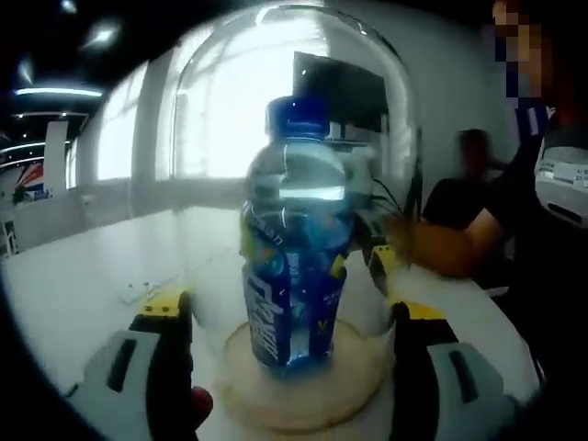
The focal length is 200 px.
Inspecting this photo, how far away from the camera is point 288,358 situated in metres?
0.104

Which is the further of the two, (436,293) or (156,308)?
(436,293)

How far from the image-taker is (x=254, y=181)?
91 millimetres

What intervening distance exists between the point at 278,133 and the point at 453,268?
0.396m

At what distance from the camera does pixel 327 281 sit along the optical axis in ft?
0.311

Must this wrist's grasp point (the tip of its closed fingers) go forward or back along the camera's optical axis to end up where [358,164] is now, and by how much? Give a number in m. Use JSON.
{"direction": "forward", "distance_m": 0.094}

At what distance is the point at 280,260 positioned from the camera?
8.8 cm

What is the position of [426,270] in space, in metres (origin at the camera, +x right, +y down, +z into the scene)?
(0.275, 0.119, 0.341)

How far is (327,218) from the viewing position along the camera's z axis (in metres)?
0.091

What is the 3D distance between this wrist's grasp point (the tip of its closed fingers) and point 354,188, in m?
0.144

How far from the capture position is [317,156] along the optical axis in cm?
9.3

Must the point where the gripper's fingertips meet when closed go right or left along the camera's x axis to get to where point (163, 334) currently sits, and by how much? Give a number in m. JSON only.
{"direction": "left", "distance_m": 0.052}

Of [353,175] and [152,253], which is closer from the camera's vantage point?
[353,175]

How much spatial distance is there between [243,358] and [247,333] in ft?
0.131

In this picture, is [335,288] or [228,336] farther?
[228,336]

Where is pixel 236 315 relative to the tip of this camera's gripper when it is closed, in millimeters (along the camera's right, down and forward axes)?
(-82, 85, 104)

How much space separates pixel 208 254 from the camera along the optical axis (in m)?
0.428

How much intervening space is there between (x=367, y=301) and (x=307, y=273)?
22.5 centimetres

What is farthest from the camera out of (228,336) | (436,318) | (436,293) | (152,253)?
(152,253)

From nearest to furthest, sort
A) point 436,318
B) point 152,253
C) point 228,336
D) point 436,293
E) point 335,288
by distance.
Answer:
point 436,318, point 335,288, point 228,336, point 436,293, point 152,253

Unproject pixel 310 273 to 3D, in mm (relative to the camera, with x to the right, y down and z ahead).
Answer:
(6, 28, 91)

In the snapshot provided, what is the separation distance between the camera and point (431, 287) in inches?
10.98

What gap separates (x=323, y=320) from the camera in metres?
0.102

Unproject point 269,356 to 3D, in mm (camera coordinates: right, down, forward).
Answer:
(-20, 98, 107)

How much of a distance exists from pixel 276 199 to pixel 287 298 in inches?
1.93

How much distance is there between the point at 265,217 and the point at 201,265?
1.165 feet

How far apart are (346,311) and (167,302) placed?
23.2 centimetres
